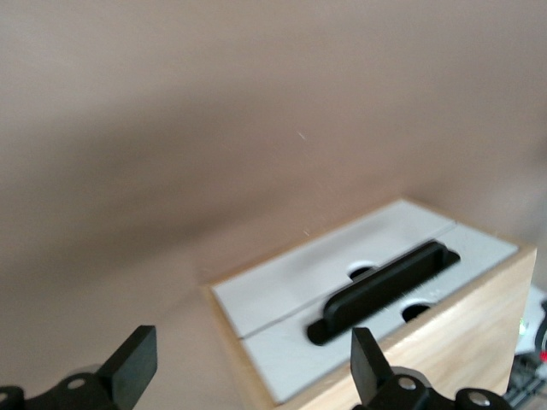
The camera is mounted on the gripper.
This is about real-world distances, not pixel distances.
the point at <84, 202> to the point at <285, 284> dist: 0.239 m
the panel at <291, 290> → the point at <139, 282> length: 0.177 m
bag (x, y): no bag visible
